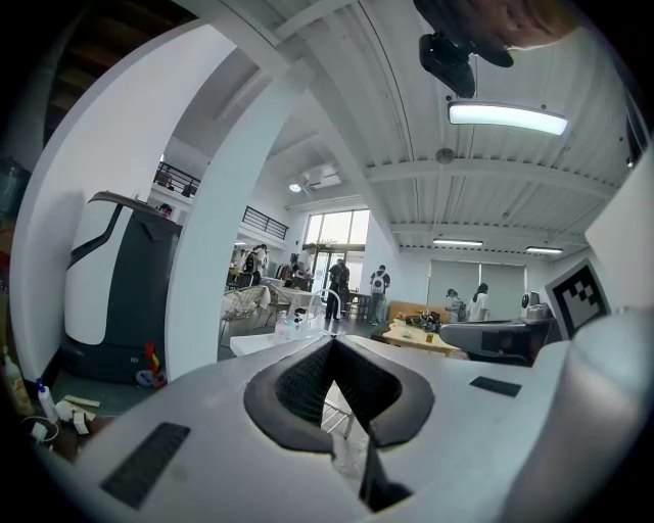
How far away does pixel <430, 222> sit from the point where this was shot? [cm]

303.6 cm

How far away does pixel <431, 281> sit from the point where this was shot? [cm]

451.9 cm

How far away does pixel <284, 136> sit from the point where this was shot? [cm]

452.7 cm

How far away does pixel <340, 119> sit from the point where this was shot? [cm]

125.7 cm

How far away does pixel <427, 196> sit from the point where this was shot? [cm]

230.1 cm

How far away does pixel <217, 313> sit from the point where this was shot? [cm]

53.6 cm

